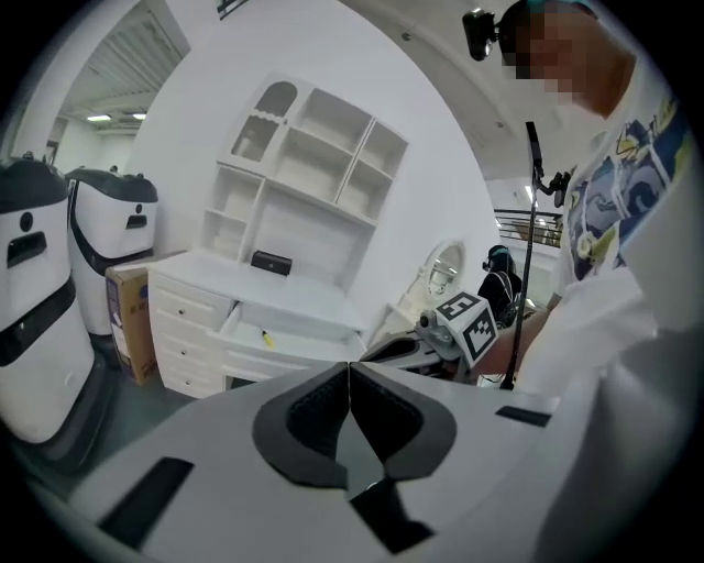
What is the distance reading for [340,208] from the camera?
2.829 feet

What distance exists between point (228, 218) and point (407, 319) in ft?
4.791

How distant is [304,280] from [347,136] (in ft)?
3.333

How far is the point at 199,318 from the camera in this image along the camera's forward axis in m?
0.500

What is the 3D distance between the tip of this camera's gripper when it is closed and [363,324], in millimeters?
684

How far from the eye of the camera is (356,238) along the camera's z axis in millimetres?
1165

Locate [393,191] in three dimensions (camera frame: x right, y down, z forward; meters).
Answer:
(0.260, -0.543, 0.920)

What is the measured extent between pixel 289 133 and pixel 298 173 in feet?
0.826

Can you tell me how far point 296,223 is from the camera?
40.14 inches

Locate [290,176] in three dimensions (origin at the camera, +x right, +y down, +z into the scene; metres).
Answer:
(-0.372, -0.660, 0.911)

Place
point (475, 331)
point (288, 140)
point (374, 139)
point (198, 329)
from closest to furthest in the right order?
point (475, 331), point (198, 329), point (288, 140), point (374, 139)

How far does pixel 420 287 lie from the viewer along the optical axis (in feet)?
4.715

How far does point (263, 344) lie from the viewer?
1.772 feet

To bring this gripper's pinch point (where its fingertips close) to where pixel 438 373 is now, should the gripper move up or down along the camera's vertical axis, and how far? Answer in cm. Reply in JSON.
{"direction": "down", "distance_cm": 6.9}

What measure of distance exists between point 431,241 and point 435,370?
1.384 meters

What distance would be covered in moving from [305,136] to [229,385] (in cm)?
145.3

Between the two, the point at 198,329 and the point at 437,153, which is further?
the point at 437,153

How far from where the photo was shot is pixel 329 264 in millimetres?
1169

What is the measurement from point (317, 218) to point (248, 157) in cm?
54.6

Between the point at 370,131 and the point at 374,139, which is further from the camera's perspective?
the point at 374,139

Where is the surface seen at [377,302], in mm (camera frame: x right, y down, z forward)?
(232, 183, 1380)

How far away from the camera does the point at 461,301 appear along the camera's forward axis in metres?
0.208

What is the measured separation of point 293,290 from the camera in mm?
810

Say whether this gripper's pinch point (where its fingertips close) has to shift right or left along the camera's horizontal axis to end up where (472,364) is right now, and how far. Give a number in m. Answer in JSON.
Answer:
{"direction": "right", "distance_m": 0.144}

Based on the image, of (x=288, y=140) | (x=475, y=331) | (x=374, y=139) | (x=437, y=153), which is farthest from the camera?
(x=437, y=153)

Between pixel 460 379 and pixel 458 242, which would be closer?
pixel 460 379

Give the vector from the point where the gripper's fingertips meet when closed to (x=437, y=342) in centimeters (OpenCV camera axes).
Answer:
(10.7, 2.8, 8.8)
